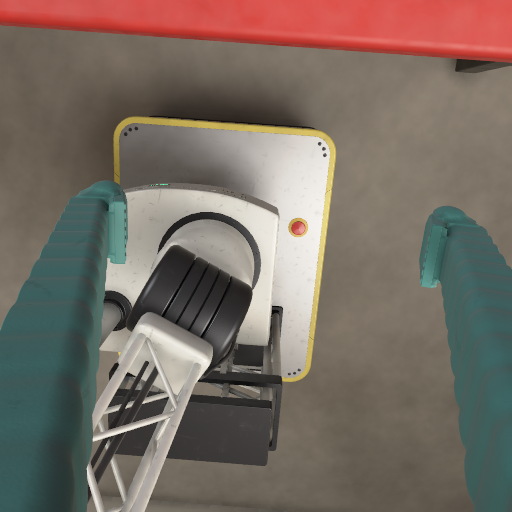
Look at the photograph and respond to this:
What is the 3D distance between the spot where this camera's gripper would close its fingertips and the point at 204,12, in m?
0.335

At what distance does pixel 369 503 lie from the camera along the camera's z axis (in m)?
1.677

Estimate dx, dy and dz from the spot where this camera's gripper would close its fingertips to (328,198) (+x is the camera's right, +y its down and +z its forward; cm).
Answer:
(15.8, -11.7, 76.9)

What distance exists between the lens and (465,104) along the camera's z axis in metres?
1.264

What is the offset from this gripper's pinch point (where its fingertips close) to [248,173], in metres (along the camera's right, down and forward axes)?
(-0.030, -0.174, 0.757)

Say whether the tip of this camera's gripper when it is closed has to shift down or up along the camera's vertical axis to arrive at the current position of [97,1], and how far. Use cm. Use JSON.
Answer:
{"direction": "up", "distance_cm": 26.6}

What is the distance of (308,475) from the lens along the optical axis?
5.408 ft

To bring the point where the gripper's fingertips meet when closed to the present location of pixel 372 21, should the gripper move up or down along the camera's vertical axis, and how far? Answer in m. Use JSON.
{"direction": "up", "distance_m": 0.242}

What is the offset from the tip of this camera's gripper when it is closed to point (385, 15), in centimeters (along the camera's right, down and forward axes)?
(13.1, -24.8, 20.2)

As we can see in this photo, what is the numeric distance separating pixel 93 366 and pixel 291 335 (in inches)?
42.35

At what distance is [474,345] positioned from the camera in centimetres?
13.4

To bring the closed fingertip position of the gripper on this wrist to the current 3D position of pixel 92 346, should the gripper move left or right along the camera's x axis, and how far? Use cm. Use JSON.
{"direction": "left", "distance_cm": 5.7}

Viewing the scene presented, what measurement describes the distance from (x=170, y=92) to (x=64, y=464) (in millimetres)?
1319

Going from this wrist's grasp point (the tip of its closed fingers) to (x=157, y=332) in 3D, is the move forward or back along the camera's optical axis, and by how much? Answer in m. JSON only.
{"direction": "forward", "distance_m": 0.285}

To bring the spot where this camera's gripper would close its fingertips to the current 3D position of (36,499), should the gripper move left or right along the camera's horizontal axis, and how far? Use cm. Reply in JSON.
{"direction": "left", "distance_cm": 4.4}

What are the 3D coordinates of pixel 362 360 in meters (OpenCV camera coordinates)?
(0.353, 0.346, 1.506)

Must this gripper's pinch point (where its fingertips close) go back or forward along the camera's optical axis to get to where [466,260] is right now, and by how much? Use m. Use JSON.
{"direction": "back", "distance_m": 0.102}

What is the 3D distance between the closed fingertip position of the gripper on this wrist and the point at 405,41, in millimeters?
343

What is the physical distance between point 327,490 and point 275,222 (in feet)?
4.041

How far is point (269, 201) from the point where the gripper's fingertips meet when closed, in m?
0.783
